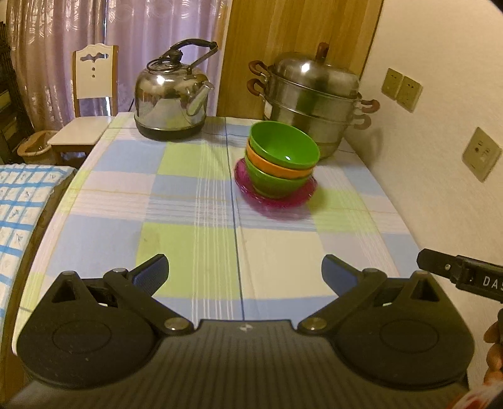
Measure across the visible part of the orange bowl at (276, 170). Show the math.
Real size ≈ 12.2 cm
Edge pixels: (246, 152), (304, 177)
Apparent size = √((304 − 246)² + (177 − 152)²) = 63 px
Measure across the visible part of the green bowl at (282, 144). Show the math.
Real size ≈ 15.1 cm
Edge pixels: (249, 133), (319, 157)
Apparent size = √((319 − 249)² + (157 − 133)²) = 74 px
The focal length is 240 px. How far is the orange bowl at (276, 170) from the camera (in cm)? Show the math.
Distance = focal length × real size / apparent size = 240 × 12.2 / 63 = 46.5 cm
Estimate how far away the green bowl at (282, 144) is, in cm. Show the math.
Distance = focal length × real size / apparent size = 240 × 15.1 / 74 = 49.0 cm
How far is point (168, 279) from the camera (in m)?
0.352
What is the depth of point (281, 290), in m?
0.371
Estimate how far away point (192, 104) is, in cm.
57.4
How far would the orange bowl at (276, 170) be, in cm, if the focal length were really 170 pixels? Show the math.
Distance = focal length × real size / apparent size = 170 × 12.2 / 63 = 32.9 cm
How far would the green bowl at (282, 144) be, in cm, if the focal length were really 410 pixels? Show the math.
Distance = focal length × real size / apparent size = 410 × 15.1 / 74 = 83.7 cm
